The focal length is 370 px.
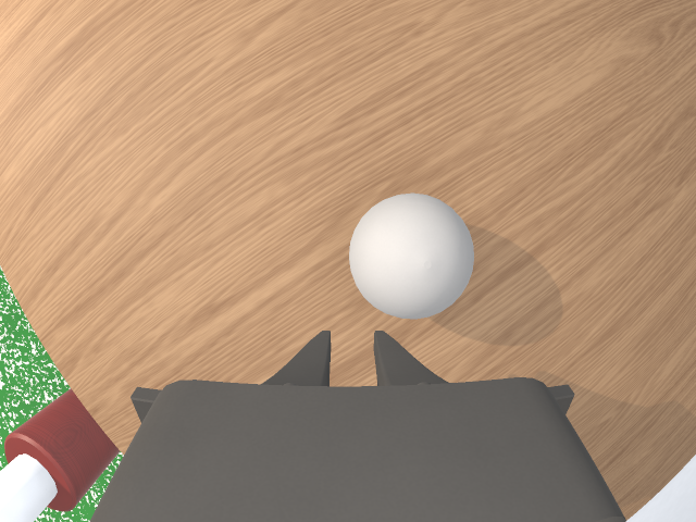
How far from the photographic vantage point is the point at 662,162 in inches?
8.45

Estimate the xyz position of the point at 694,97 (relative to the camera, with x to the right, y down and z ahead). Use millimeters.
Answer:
(321, -150, 208)

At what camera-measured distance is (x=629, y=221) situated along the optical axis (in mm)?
219

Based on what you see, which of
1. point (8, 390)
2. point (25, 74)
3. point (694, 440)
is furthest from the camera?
point (8, 390)

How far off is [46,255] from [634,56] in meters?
0.479

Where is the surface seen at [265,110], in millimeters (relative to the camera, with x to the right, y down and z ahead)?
(-48, -88, 200)

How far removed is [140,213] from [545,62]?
0.935 feet

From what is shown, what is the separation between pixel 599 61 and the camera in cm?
20.3

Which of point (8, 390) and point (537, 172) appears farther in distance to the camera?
point (8, 390)

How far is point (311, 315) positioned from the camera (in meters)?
0.216

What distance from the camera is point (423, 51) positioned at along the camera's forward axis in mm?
199

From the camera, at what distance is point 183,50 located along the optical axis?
7.53 inches

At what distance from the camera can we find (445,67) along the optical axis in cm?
20.1

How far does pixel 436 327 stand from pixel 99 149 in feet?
0.812

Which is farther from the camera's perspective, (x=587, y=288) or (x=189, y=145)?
(x=587, y=288)

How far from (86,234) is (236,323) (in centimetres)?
12.1

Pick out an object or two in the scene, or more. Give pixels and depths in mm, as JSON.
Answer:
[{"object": "ball", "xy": [411, 256], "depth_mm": 152}]

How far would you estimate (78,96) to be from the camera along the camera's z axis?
0.190m
